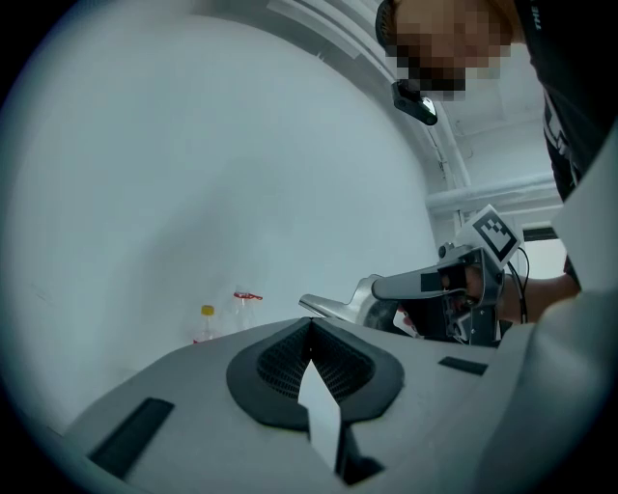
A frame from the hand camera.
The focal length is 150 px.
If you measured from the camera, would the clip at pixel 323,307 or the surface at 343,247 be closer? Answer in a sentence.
Comparing the clip at pixel 323,307 and the surface at 343,247, the smaller distance from the camera belongs to the clip at pixel 323,307.
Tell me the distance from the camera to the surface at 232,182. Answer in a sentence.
Looking through the camera, the surface at 232,182 is about 360 millimetres away.
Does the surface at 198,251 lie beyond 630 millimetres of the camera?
no
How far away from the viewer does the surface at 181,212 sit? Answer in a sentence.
Seen from the camera, the surface at 181,212 lies at a depth of 287 millimetres.
